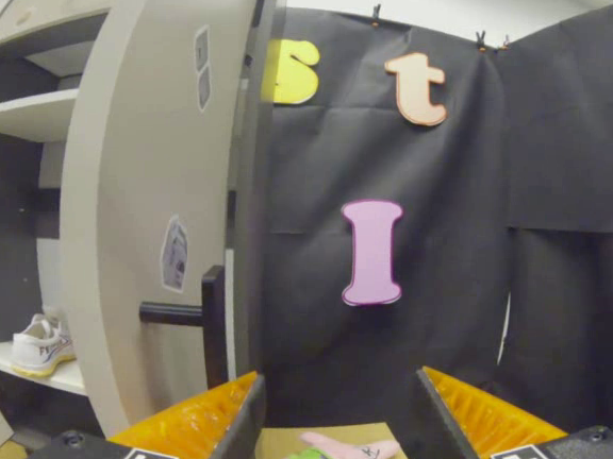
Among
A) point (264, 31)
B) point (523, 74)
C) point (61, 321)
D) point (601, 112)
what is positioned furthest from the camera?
point (523, 74)

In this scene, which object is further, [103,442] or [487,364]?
[487,364]

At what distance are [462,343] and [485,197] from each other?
52.5 cm

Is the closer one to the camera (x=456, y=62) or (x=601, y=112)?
(x=601, y=112)

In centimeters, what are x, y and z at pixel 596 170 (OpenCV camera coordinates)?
(69.9, -17.5, 59.5)

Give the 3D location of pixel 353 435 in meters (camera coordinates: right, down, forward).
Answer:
(0.122, 0.638, 0.770)

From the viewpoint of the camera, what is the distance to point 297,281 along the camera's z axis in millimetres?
923

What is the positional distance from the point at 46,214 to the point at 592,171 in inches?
50.03

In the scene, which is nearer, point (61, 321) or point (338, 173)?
point (61, 321)

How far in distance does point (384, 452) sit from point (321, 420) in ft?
1.070

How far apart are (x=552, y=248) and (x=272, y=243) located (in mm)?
773

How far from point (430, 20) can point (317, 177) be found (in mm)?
795

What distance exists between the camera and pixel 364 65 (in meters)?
0.932

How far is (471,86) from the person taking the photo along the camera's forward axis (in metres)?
0.925

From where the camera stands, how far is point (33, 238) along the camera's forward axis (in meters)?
0.575

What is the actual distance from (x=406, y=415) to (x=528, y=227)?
2.564 feet

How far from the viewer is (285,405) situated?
2.974ft

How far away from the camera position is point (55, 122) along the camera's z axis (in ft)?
1.435

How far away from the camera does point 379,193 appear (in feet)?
3.077

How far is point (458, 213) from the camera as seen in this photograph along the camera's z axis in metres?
0.936

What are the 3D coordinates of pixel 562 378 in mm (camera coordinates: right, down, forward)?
(686, 452, 641)

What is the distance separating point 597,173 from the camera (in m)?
0.593

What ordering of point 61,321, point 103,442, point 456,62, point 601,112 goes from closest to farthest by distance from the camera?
point 103,442 < point 61,321 < point 601,112 < point 456,62
